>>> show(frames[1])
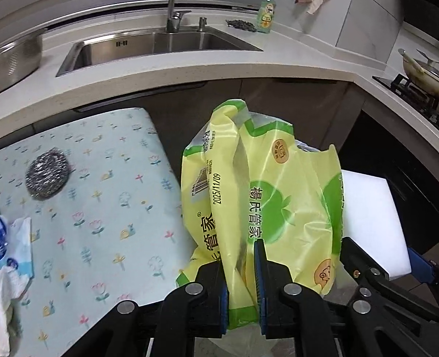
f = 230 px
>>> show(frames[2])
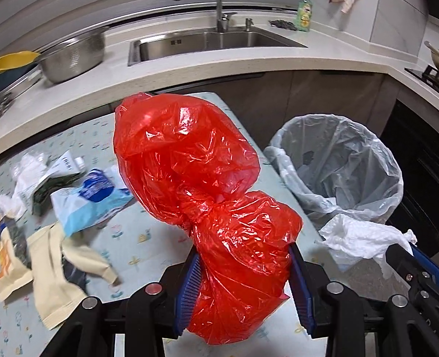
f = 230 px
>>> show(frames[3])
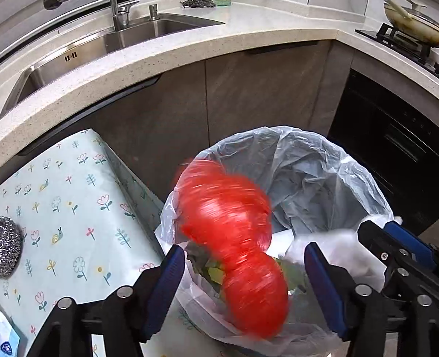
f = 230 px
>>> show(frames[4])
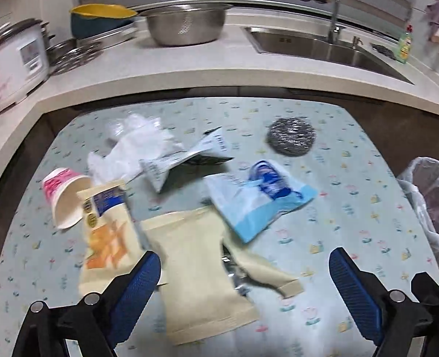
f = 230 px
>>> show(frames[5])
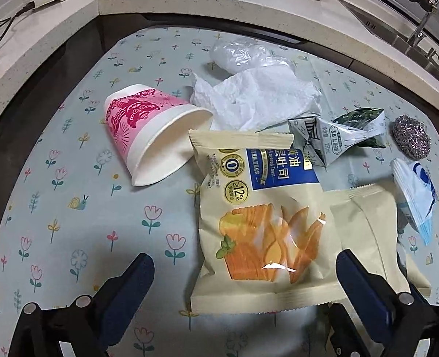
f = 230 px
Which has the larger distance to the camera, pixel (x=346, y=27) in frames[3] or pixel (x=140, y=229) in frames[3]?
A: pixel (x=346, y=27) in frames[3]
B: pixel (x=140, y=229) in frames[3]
A
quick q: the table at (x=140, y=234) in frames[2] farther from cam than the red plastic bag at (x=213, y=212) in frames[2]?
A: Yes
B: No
A
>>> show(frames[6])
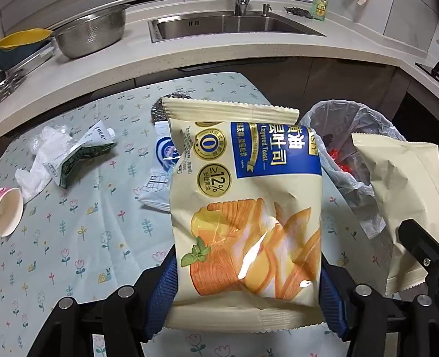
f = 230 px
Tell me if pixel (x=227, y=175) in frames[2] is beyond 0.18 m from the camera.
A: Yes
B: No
B
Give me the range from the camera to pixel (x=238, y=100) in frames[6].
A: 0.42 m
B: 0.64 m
A
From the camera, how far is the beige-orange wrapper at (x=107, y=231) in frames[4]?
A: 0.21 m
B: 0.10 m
A
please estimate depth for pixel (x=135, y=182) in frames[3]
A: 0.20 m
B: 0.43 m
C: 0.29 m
B
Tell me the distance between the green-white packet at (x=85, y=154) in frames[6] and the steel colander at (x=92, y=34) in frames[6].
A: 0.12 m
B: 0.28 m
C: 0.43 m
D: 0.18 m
C
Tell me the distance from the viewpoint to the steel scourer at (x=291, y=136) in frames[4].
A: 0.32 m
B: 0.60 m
A
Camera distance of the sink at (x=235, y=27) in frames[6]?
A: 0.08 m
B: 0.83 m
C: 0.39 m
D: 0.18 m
B
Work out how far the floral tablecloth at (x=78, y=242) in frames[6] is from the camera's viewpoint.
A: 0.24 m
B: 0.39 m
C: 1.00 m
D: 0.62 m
A
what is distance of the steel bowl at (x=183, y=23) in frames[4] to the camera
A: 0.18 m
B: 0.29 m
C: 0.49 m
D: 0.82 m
C
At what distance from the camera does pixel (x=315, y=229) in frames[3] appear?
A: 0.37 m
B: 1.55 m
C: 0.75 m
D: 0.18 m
A
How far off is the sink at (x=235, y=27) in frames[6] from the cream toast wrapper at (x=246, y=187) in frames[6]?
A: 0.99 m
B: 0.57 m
A
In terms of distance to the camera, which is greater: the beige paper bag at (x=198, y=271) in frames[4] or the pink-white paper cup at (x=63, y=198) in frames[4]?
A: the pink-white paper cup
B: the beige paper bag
A
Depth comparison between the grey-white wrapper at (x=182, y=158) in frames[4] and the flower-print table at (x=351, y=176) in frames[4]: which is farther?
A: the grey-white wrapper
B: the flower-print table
B
